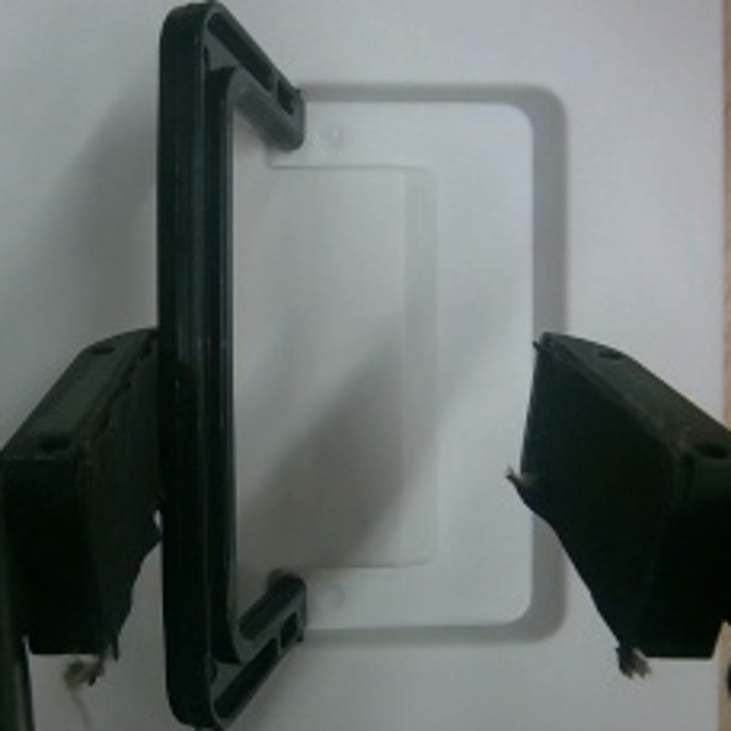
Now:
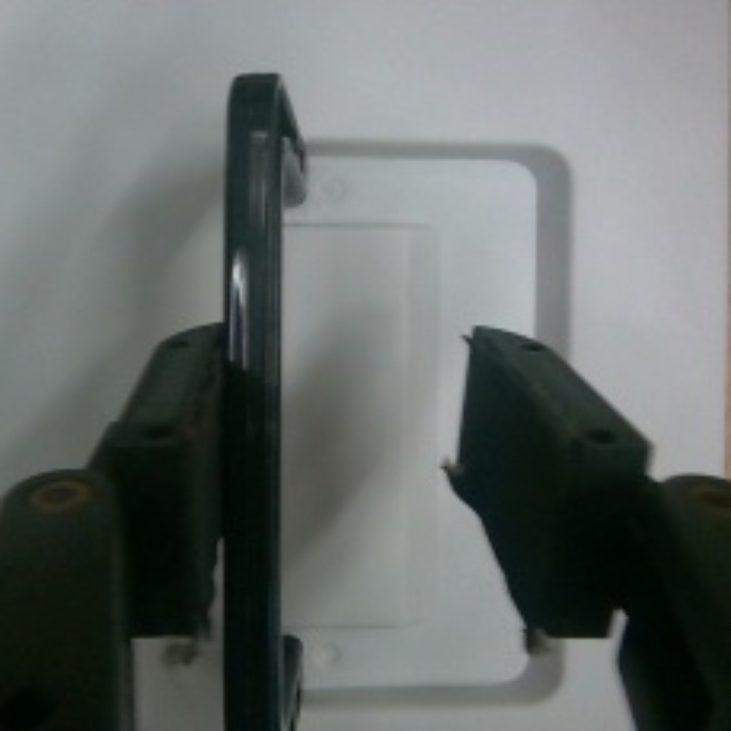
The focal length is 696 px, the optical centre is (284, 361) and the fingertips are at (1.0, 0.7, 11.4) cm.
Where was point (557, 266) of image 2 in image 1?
[553, 211]
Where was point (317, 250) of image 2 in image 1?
[316, 193]
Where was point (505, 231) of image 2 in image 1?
[501, 176]
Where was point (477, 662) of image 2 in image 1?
[482, 602]
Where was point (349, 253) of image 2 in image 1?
[347, 197]
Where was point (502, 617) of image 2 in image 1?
[511, 557]
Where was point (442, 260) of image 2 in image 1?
[438, 204]
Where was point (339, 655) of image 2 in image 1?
[344, 596]
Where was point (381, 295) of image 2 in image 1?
[380, 240]
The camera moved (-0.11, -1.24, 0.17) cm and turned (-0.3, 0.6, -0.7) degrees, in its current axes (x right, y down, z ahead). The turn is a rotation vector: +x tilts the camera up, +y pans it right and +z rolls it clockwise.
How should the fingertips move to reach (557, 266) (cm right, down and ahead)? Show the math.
Same point in image 1: (553, 211)
Lens distortion: small
Without the rotation = (553, 211) rotated by (0.3, -0.6, 0.7) degrees = (547, 211)
Disparity in y = 211 - 266 = -55 px
Pixels from centre = 211 - 361 = -150 px
Depth = (focal length × move down - pixels from centre × move ahead) / disparity = (696 × (-1.24) - (-150) × 0.17) / (-55) = (-863.04 - (-25.5)) / (-55) = -837.54 / (-55) = 15.2 cm
Right of the camera = (x - centre x) × depth / focal length = (557 - 284) × 15.2 / 696 = 6.0 cm
Down from the camera = (y - centre y) × depth / focal length = (266 - 361) × 15.2 / 696 = -2.1 cm
Offset = (right, down, depth) - fingertips = (6.0, -2.1, 15.2) - (1.0, 0.7, 11.4) = (5.0, -2.8, 3.8) cm
Is that point where the fingertips would close? no
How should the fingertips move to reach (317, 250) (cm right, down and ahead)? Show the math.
Same point in image 1: (316, 193)
Lens distortion: small
Without the rotation = (316, 193) rotated by (0.3, -0.6, 0.7) degrees = (311, 190)
Disparity in y = 190 - 250 = -60 px
Pixels from centre = 190 - 361 = -171 px
Depth = (focal length × move down - pixels from centre × move ahead) / disparity = (696 × (-1.24) - (-171) × 0.17) / (-60) = (-863.04 - (-29.07)) / (-60) = -833.97 / (-60) = 13.9 cm
Right of the camera = (x - centre x) × depth / focal length = (317 - 284) × 13.9 / 696 = 0.7 cm
Down from the camera = (y - centre y) × depth / focal length = (250 - 361) × 13.9 / 696 = -2.2 cm
Offset = (right, down, depth) - fingertips = (0.7, -2.2, 13.9) - (1.0, 0.7, 11.4) = (-0.3, -2.9, 2.5) cm
Is that point where the fingertips would close? no
